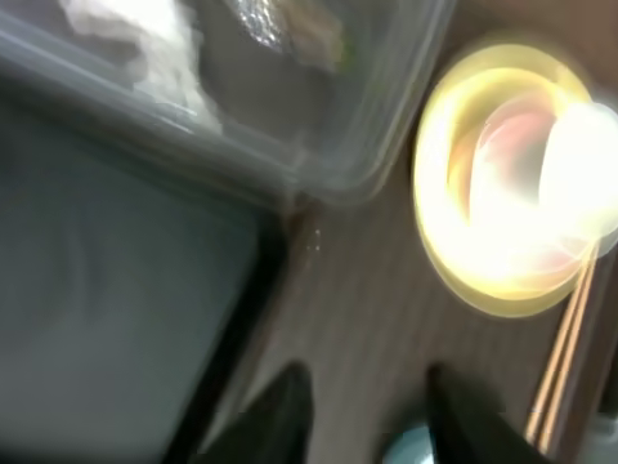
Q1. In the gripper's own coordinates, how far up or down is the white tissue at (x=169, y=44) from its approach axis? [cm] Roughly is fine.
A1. 6 cm up.

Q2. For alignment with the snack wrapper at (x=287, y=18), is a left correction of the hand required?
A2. Yes

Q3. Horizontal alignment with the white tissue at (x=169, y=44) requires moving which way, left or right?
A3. left

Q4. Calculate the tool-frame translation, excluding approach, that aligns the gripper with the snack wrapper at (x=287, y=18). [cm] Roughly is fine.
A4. 5 cm left / 8 cm up.

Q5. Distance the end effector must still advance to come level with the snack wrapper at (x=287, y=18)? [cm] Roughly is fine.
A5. 21 cm.

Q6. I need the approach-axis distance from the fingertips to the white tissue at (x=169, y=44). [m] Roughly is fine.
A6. 0.18 m forward.

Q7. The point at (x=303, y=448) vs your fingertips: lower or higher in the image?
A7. Lower.

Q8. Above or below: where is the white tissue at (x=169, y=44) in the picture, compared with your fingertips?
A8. Above.

